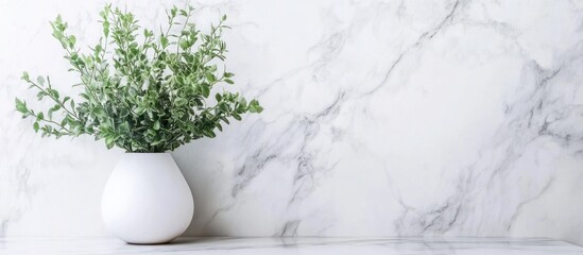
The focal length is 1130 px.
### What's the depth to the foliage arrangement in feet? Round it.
Approximately 6ft.

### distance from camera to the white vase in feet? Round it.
Approximately 6ft.

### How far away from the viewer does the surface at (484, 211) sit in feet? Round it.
Approximately 6ft.

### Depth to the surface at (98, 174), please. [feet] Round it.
Approximately 6ft.

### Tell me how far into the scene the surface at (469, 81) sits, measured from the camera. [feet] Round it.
Approximately 6ft.

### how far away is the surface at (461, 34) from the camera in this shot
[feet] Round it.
Approximately 6ft.

